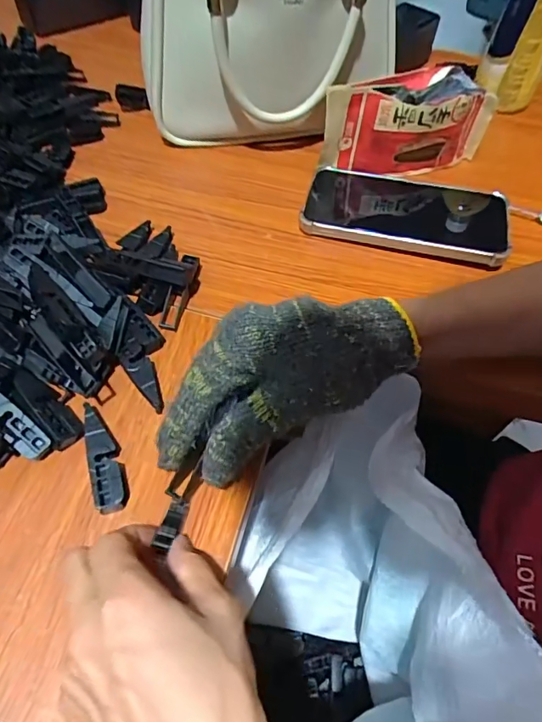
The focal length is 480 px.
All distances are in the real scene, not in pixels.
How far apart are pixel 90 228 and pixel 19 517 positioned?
8.35 inches

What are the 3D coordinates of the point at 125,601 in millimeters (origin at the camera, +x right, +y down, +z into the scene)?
(-56, 92, 183)

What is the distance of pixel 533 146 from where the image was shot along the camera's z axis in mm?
506

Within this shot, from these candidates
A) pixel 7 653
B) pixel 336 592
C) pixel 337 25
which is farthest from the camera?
pixel 336 592

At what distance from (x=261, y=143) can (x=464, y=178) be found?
19.8 centimetres

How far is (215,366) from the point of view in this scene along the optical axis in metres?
0.248

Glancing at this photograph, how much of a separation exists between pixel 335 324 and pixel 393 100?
0.817ft

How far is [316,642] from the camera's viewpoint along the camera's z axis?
1.607ft

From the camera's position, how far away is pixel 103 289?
12.57 inches

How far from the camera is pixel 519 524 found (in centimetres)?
31.3

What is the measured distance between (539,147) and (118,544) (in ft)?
1.813

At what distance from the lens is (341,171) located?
0.433 metres

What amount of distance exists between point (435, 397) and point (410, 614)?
0.172m

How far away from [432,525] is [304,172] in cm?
32.7

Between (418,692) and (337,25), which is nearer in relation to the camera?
(418,692)

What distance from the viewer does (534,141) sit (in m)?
0.510

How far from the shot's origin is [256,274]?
1.233 ft

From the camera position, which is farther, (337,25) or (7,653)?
(337,25)

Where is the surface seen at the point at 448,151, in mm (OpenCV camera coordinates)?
(165, -194, 443)

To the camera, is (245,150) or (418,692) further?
(245,150)

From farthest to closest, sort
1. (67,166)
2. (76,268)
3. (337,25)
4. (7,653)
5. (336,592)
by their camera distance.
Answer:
(336,592) > (67,166) > (337,25) > (76,268) > (7,653)

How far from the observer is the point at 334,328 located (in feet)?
0.809

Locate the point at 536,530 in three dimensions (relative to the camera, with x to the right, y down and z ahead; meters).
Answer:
(0.166, 0.106, 0.300)
